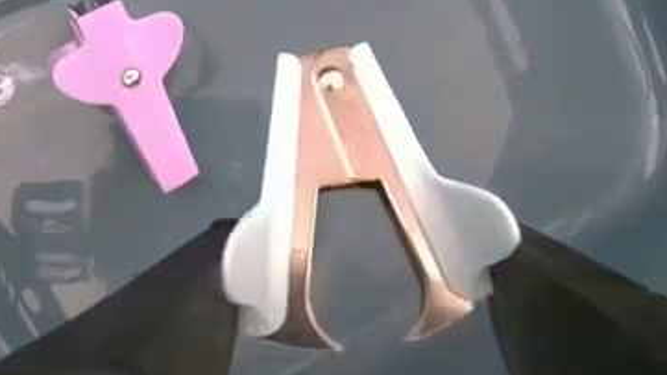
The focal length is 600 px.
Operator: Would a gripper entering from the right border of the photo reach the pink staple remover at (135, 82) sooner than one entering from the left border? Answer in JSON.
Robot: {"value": "no"}
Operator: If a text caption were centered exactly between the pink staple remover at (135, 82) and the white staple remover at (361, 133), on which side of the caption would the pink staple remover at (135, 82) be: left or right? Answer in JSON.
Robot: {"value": "left"}
